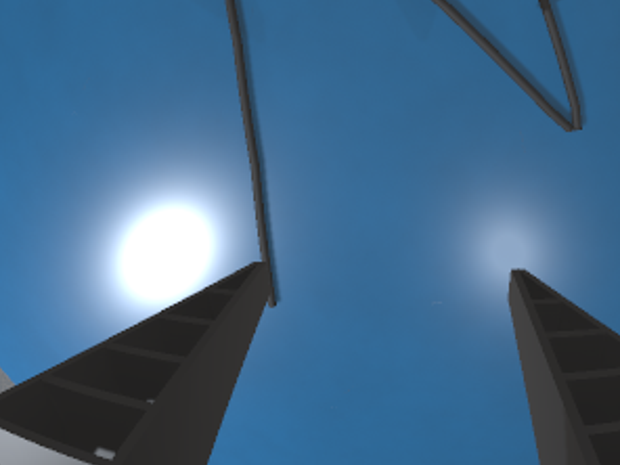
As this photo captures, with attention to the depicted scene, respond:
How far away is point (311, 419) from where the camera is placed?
0.326 meters

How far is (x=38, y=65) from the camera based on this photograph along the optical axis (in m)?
0.264

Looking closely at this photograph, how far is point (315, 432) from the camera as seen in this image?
1.087 feet

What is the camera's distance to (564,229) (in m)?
0.237

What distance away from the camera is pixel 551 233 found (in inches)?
9.41

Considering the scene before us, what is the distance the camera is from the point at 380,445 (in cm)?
32.6

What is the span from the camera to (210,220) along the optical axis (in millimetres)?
277

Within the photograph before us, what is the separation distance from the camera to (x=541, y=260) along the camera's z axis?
0.809ft

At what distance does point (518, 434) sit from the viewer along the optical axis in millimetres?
303
